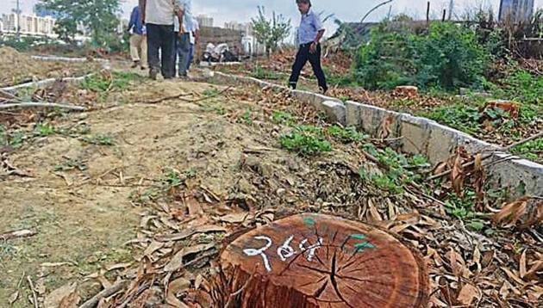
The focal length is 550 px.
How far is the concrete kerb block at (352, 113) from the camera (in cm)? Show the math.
Edges: (352, 101), (353, 126)
Real size: about 25.9 cm
Size in the image = sqrt((353 - 352)^2 + (126 - 101)^2) = 25 px
Distance from the camera = focal length * real size / size in the image = 550 * 25.9 / 25 = 569.8 cm
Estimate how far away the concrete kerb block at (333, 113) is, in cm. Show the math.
Edges: (321, 102), (344, 123)
Real size: about 33.5 cm
Size in the image = sqrt((344 - 321)^2 + (123 - 102)^2) = 31 px
Distance from the camera = focal length * real size / size in the image = 550 * 33.5 / 31 = 594.4 cm
